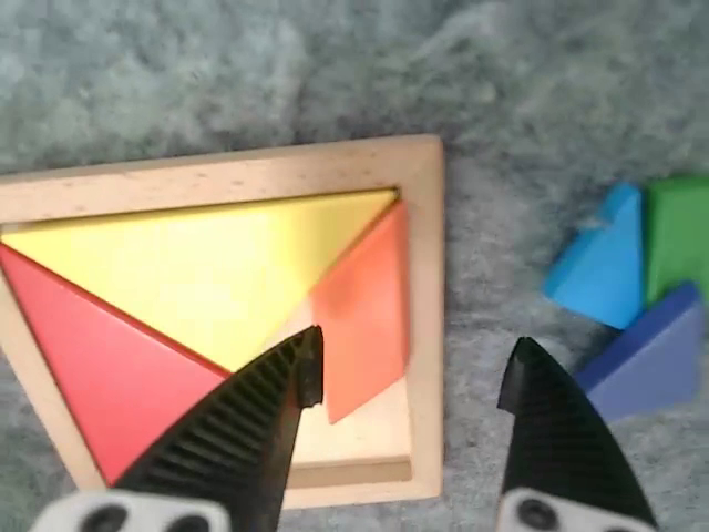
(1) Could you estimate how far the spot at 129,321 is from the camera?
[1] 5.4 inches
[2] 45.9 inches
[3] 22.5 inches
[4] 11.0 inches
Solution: [1] 5.4 inches
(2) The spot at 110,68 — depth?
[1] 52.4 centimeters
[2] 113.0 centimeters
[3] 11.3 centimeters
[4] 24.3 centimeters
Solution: [3] 11.3 centimeters
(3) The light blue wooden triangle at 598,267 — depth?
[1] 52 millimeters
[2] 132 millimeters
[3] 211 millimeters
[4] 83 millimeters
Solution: [2] 132 millimeters
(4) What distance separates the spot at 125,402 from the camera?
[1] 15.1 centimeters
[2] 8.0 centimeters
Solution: [1] 15.1 centimeters
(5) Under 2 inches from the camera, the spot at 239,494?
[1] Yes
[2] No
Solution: [2] No
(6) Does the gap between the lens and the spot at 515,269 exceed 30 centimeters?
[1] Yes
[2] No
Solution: [2] No
